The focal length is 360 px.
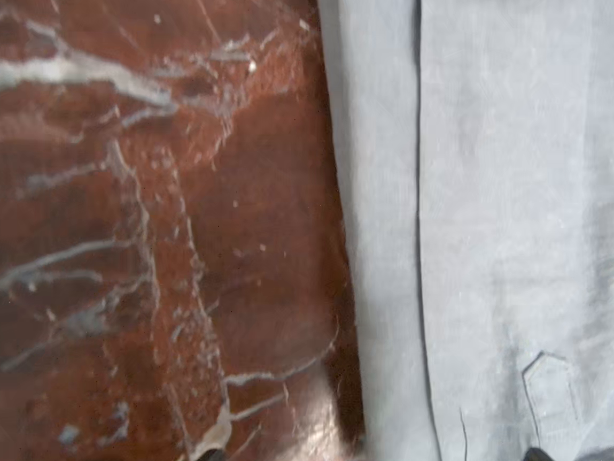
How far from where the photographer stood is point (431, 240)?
5.20 inches

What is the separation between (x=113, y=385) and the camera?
11.4 cm

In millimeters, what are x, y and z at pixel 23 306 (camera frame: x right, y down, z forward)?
(-73, 20, 110)

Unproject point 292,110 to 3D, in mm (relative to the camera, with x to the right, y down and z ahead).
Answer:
(-4, -39, 136)

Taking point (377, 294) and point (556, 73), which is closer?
point (377, 294)

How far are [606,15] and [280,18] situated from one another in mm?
168

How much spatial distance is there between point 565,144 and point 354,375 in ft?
0.460

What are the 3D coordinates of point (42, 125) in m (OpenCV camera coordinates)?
(-0.069, -0.025, 0.116)

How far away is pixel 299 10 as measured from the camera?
0.457 ft

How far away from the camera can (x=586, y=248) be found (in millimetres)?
153

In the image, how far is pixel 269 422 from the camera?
125 mm

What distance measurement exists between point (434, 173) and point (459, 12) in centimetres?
6.2

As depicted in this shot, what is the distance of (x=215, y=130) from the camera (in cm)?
12.8

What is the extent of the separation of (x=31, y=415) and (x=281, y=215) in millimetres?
86

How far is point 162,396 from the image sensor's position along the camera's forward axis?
0.383 ft

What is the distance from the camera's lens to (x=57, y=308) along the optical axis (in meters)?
0.112

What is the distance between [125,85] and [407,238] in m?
0.099

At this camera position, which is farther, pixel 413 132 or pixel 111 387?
pixel 413 132

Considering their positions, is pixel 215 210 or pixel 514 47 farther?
pixel 514 47

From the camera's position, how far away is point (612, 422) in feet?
0.505

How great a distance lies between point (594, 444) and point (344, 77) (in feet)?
0.663
